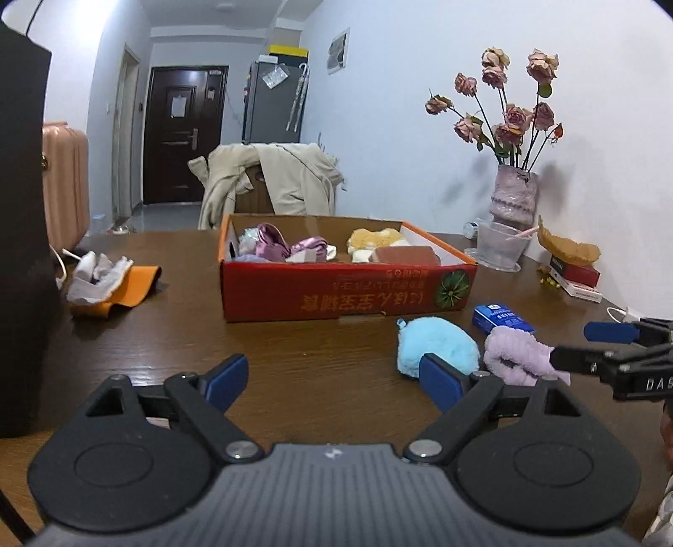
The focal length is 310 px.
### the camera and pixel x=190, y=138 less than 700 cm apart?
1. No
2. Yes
2

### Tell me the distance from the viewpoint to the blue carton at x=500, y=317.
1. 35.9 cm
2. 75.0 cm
1

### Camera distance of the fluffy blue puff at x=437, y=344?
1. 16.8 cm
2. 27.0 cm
2

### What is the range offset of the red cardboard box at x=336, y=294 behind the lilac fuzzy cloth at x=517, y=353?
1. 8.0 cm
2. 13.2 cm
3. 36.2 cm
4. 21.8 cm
1

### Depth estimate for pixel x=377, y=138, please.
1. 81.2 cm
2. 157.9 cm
2

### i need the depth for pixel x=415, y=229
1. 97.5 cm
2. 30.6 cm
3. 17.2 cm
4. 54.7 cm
4

